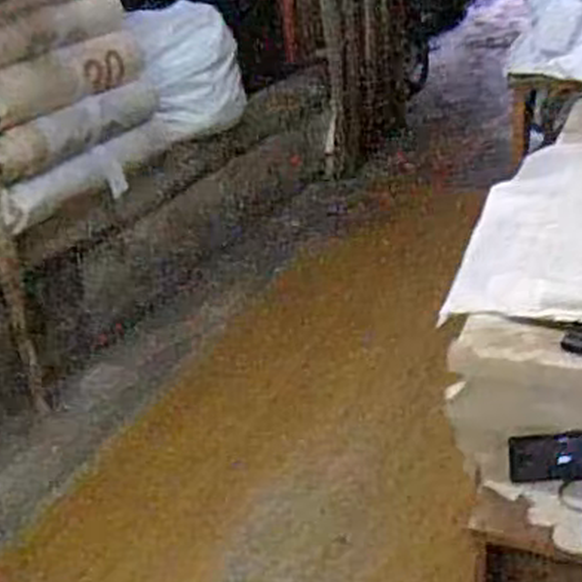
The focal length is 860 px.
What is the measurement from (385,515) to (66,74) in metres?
1.504

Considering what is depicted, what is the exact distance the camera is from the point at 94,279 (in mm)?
2729

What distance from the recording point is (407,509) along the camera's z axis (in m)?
2.239

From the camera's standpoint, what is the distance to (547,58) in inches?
101.59

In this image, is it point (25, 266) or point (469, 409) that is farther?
point (25, 266)

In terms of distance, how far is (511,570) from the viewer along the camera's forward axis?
1472 mm

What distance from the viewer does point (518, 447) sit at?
1.368 m

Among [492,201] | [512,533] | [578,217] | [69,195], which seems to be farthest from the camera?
[69,195]

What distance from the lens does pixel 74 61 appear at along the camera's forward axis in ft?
8.155

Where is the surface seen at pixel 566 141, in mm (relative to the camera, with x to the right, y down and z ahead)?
(686, -372, 2118)

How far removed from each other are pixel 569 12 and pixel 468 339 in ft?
4.873

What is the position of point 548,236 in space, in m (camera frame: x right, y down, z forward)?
(0.495, -0.104, 1.635)

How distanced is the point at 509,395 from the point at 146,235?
1.831 meters

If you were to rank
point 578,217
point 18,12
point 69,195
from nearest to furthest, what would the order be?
point 578,217 < point 18,12 < point 69,195

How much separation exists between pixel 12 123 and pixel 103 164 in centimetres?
46.5

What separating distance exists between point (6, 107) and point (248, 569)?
4.246ft

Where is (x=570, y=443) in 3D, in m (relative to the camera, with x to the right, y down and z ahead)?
(0.440, 0.239, 1.341)

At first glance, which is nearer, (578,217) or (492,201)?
(578,217)

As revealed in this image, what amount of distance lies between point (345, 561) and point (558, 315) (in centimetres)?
81.1

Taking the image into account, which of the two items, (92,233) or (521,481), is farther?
(92,233)

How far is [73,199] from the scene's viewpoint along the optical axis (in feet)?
8.398

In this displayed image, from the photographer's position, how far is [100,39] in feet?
8.547

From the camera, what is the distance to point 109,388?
2.896 metres
